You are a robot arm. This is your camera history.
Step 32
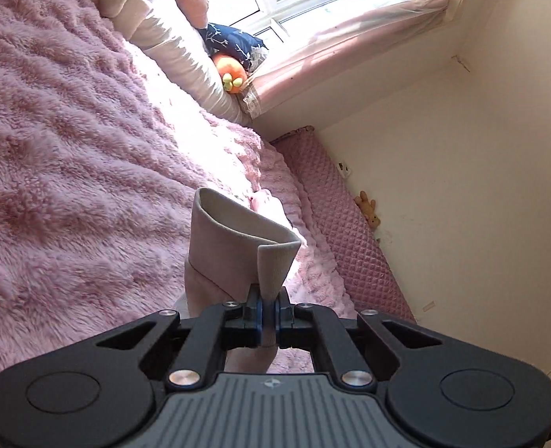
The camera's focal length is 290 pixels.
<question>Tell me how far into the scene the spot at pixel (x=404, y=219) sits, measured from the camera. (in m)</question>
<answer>2.24</answer>
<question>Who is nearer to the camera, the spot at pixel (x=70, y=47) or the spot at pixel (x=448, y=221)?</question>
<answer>spot at pixel (x=70, y=47)</answer>
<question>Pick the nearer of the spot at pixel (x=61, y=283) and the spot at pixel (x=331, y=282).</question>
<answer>spot at pixel (x=61, y=283)</answer>
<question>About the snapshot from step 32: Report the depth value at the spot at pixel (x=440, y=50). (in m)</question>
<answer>1.85</answer>
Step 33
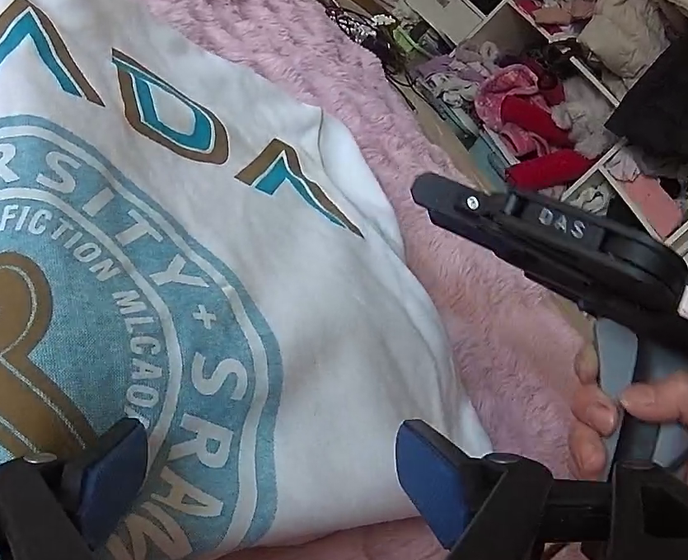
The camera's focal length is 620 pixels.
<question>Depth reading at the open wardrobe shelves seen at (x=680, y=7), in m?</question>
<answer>1.73</answer>
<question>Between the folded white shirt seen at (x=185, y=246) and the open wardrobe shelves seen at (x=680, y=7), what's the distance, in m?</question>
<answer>2.15</answer>
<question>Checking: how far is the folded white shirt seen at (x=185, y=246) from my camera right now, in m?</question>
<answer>0.21</answer>
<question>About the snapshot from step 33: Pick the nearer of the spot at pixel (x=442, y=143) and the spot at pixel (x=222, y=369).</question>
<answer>spot at pixel (x=222, y=369)</answer>
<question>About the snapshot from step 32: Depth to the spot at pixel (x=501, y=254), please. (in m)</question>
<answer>1.99</answer>
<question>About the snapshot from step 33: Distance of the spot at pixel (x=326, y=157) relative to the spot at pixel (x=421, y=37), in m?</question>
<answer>2.34</answer>
